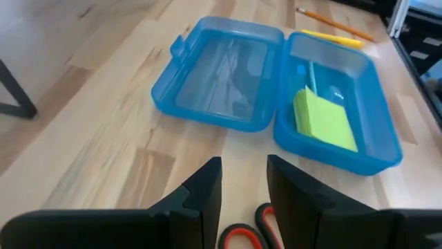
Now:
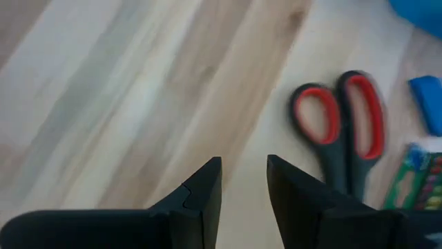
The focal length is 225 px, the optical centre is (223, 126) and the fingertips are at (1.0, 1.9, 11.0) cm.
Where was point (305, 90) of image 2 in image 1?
[233, 229]
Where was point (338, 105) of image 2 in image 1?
[262, 239]
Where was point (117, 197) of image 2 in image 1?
out of view
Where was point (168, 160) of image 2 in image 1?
out of view
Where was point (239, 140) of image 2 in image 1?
out of view
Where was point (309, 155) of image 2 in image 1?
out of view
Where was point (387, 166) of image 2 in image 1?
out of view
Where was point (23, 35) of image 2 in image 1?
out of view
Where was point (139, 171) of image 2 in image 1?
out of view
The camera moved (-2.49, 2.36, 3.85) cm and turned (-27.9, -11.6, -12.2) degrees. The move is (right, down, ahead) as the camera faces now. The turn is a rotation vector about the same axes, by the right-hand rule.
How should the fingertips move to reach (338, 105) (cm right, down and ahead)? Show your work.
Match in image 1: (262, 239)
Lens distortion: small
Without the rotation = (262, 239) rotated by (27.9, 11.6, 12.2) degrees = (292, 134)
Shift in x = 292 - 338 = -46 px
Pixels from centre = 292 - 223 = 69 px
Depth = (focal length * move right - pixels from centre * move ahead) / shift = (225 * (-2.49) - 69 * 3.85) / (-46) = (-560.25 - 265.65) / (-46) = -825.9 / (-46) = 18.0 cm
Right of the camera = (x - centre x) * depth / focal length = (338 - 223) * 18.0 / 225 = 9.2 cm
Down from the camera = (y - centre y) * depth / focal length = (105 - 126) * 18.0 / 225 = -1.7 cm
From the fingertips = (right, down, depth) - fingertips = (9.2, -1.7, 18.0) - (1.0, 1.9, 11.0) = (8.2, -3.6, 7.0) cm
Would the fingertips close on that exact spot? no
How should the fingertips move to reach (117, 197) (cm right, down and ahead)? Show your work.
Match in image 1: out of view, so can't triangulate
Estimated depth: about 15.3 cm
Right of the camera = (x - centre x) * depth / focal length = (117 - 223) * 15.3 / 225 = -7.2 cm
Down from the camera = (y - centre y) * depth / focal length = (197 - 126) * 15.3 / 225 = 4.8 cm
From the fingertips = (right, down, depth) - fingertips = (-7.2, 4.8, 15.3) - (1.0, 1.9, 11.0) = (-8.2, 2.9, 4.3) cm
Would the fingertips close on that exact spot? no
